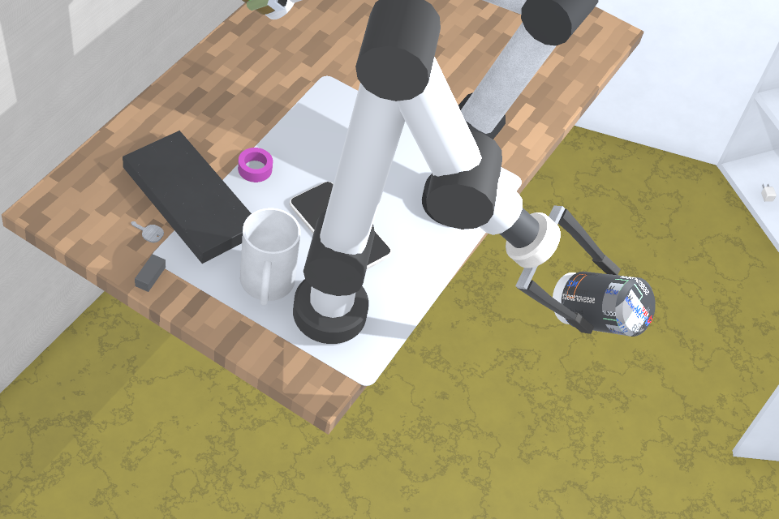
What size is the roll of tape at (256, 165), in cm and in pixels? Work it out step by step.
Actual span ≈ 4.8 cm
Edge pixels: (238, 165), (272, 165)
Span in the image = 272 − 238 = 34 px
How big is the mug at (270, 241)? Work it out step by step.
Actual span ≈ 12.6 cm
Edge pixels: (266, 303), (273, 208)
Span in the image = √((273 − 266)² + (303 − 208)²) = 95 px
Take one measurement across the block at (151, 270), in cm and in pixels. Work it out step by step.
Actual span ≈ 4.9 cm
Edge pixels: (139, 288), (160, 258)
Span in the image = √((160 − 139)² + (288 − 258)²) = 37 px
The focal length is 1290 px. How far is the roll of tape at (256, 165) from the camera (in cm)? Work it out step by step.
Distance from the camera = focal length × actual span / span in the image = 1290 × 4.8 / 34 = 182.1 cm
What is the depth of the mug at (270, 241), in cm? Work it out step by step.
Distance from the camera = focal length × actual span / span in the image = 1290 × 12.6 / 95 = 171.1 cm
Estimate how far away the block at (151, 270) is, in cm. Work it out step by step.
Distance from the camera = focal length × actual span / span in the image = 1290 × 4.9 / 37 = 170.8 cm
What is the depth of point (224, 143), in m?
1.87
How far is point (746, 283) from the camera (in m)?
2.89
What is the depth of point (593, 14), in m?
2.14
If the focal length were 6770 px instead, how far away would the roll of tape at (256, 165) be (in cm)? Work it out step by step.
Distance from the camera = focal length × actual span / span in the image = 6770 × 4.8 / 34 = 955.8 cm
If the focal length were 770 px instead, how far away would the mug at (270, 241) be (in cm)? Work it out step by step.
Distance from the camera = focal length × actual span / span in the image = 770 × 12.6 / 95 = 102.1 cm
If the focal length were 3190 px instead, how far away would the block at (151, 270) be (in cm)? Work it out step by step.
Distance from the camera = focal length × actual span / span in the image = 3190 × 4.9 / 37 = 422.5 cm
